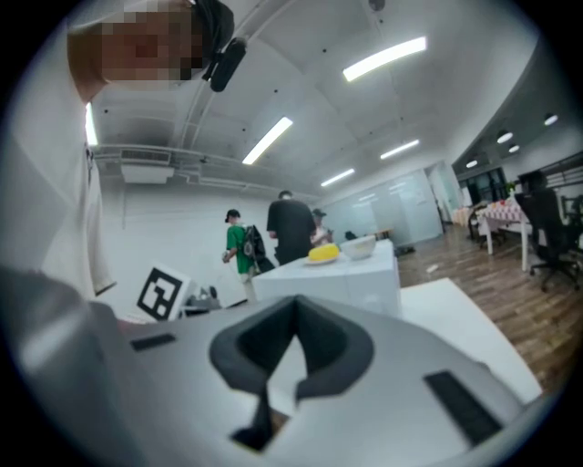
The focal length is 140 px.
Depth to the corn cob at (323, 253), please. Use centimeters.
42.0 centimeters
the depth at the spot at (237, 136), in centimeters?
261.2 centimeters
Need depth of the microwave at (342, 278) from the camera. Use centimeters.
28.0 centimeters
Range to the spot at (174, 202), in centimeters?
243.3 centimeters
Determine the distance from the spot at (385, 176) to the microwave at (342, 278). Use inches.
215.7 inches
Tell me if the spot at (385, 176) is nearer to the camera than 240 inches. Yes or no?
yes
